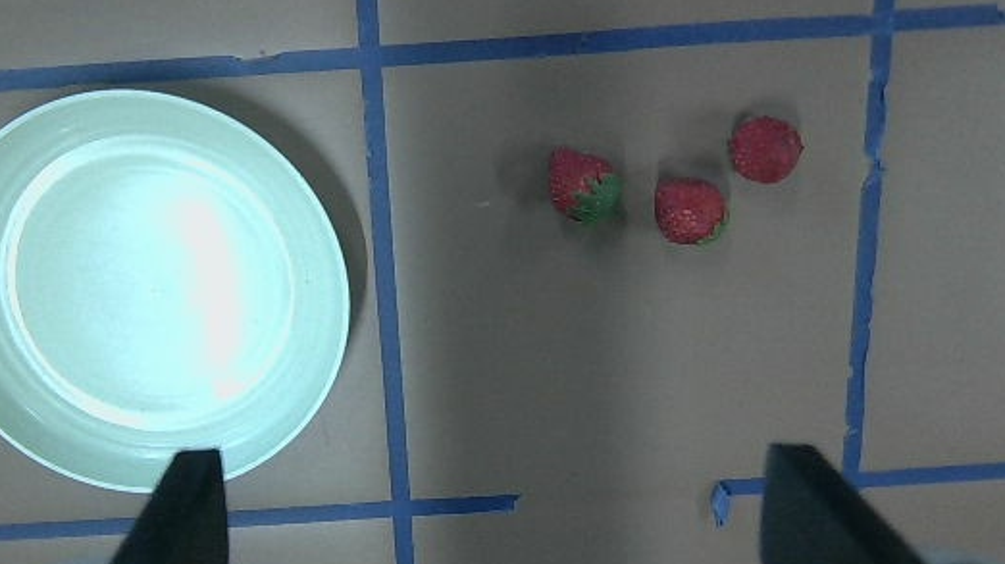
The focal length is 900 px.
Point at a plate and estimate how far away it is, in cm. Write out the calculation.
Pixel: (139, 282)
Edges: (137, 91), (137, 489)
Size in pixels = 489 - 91 = 398 px
Actual size: about 19.9 cm
Distance from the camera = focal length * actual size / size in pixels = 900 * 19.9 / 398 = 45.0 cm
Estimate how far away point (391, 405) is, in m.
0.468
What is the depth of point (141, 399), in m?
0.459
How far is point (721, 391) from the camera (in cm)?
46.8
